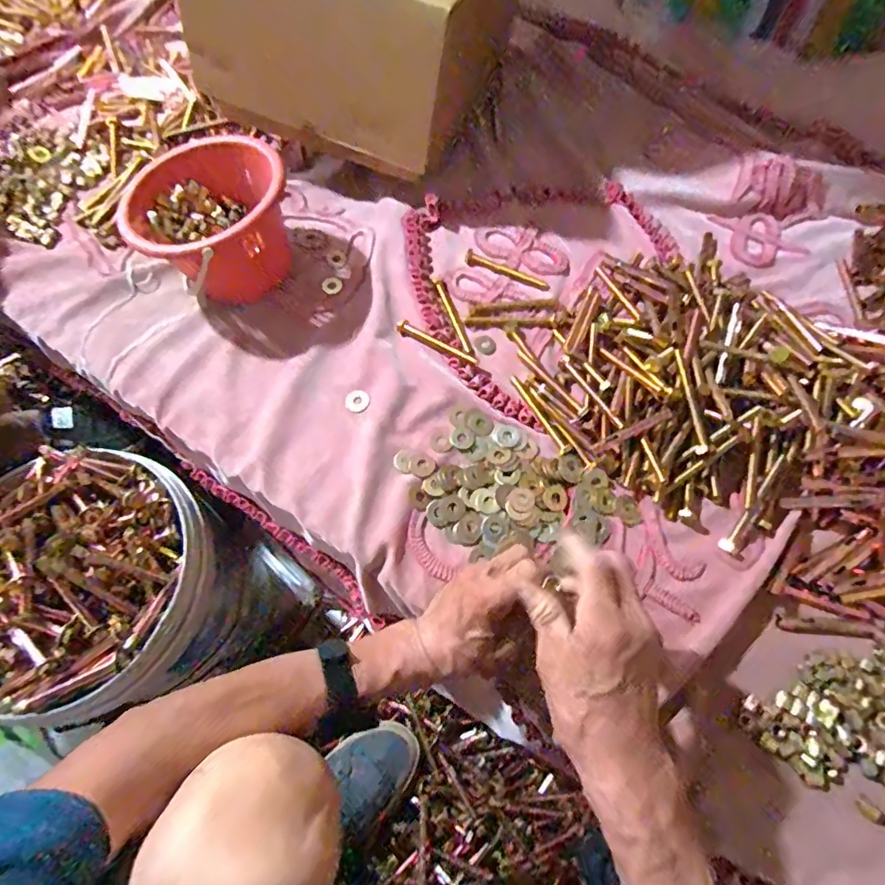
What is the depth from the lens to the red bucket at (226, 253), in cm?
59.2
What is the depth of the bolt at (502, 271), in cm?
63.1
